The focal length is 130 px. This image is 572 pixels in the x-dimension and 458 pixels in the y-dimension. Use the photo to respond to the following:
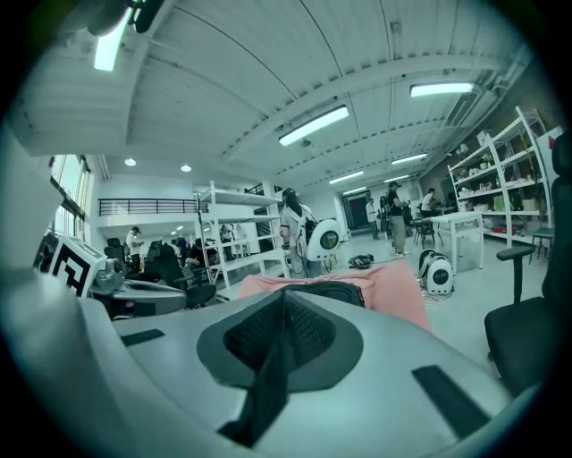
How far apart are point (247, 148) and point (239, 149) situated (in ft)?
0.513

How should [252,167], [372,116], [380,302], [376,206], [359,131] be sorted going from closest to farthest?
1. [380,302]
2. [372,116]
3. [359,131]
4. [252,167]
5. [376,206]

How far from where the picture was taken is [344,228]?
16.984 ft

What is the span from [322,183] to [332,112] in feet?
12.523

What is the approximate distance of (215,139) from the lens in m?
2.114

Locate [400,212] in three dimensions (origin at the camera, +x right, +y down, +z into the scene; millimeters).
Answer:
(2553, -330, 2436)

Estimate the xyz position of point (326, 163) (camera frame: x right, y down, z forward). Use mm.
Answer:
(1313, -2039, 3948)

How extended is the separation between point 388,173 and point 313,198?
3374 millimetres

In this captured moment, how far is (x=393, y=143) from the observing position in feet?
9.474

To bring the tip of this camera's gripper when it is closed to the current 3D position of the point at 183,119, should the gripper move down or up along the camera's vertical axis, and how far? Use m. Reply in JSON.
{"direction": "up", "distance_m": 1.708}

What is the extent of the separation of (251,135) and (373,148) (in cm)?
337.8

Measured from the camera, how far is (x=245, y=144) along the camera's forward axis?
2294 mm

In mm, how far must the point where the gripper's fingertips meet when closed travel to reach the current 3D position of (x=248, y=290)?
509

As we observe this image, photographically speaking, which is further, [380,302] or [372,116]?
[372,116]

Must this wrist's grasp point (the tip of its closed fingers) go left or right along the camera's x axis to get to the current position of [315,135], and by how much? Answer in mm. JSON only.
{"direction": "right", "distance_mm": 674}

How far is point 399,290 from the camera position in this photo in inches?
11.46

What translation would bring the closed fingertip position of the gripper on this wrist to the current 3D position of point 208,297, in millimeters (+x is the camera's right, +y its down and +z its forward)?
(-955, 827, 1342)

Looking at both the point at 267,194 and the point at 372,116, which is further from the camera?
the point at 267,194

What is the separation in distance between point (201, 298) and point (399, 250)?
3.981 meters

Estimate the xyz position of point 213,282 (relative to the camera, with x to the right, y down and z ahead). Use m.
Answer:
(-1.292, 0.983, 2.151)

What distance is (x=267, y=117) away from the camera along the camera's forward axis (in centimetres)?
189.7

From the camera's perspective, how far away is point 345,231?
204.24 inches

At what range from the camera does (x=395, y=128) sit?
2237mm

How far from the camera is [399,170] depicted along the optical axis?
4288 millimetres

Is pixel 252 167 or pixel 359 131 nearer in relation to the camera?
pixel 359 131

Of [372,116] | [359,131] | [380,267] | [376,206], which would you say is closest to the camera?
[380,267]

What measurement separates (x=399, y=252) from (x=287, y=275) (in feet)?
9.413
